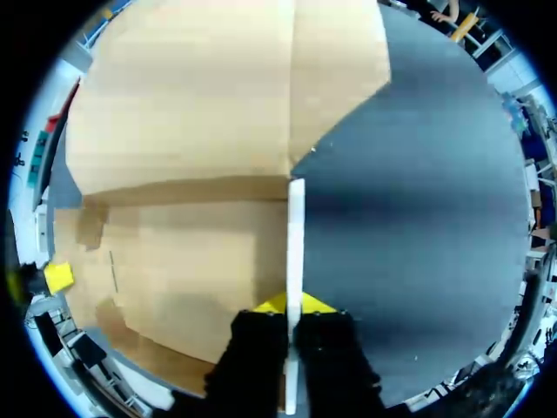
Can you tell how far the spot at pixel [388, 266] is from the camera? 11.4 cm
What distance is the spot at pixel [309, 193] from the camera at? 11.5 cm
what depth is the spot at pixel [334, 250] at 11.5 cm
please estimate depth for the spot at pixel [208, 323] 11.2 cm
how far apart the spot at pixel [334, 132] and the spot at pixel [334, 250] 8.1 cm
